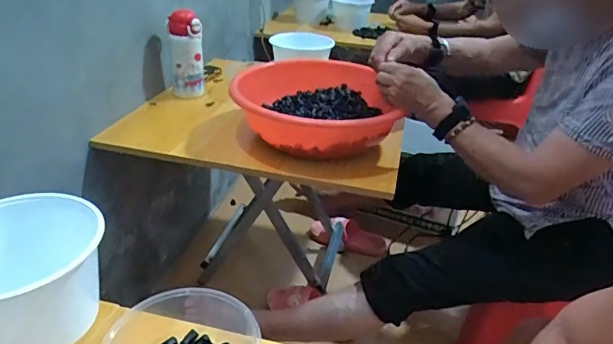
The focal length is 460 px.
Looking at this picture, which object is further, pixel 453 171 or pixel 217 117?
pixel 453 171

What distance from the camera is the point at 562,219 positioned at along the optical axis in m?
0.806

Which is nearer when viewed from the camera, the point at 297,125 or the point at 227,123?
the point at 297,125

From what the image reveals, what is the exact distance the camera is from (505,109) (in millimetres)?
1885

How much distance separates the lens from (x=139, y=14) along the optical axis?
1015mm

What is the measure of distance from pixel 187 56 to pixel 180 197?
410 mm

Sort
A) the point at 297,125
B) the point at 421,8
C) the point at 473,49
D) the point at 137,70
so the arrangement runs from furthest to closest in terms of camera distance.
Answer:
1. the point at 421,8
2. the point at 137,70
3. the point at 473,49
4. the point at 297,125

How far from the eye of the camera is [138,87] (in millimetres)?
1053

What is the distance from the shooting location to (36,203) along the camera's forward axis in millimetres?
484

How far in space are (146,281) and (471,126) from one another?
33.46 inches

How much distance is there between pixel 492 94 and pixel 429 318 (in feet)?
3.171

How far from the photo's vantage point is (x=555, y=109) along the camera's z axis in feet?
2.667

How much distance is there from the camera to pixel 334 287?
53.08 inches

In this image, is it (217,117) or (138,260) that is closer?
(217,117)

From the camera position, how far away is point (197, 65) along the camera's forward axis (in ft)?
3.402

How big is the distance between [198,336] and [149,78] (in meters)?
0.728

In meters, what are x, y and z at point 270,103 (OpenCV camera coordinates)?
(-0.079, -0.151, 1.001)

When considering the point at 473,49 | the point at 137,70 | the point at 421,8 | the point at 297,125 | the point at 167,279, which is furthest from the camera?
the point at 421,8

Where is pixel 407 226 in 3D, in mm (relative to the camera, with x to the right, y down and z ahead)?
(325, 174, 1471)

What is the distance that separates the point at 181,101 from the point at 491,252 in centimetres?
73.5

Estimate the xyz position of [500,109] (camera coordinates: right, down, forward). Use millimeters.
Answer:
(800, -260, 1880)

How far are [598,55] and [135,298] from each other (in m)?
1.089

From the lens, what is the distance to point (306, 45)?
3.654 ft
